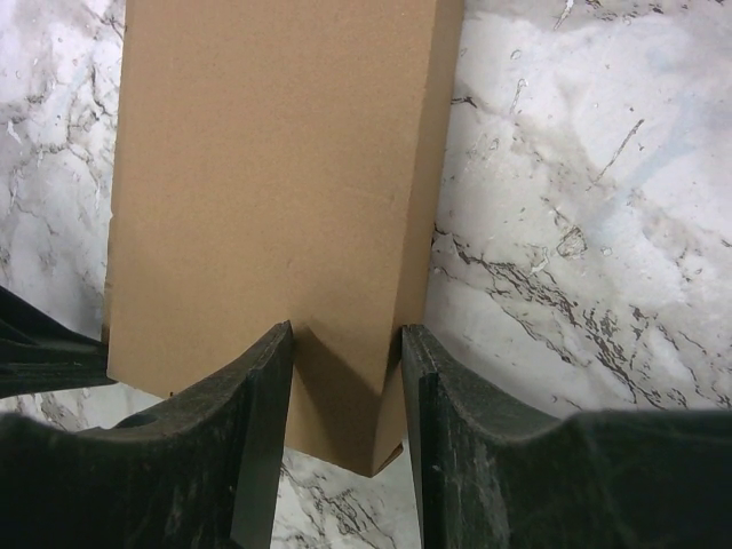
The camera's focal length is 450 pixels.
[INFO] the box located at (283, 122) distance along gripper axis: 56 millimetres
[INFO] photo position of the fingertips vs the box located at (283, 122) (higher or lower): Lower
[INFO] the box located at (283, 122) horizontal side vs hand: Left
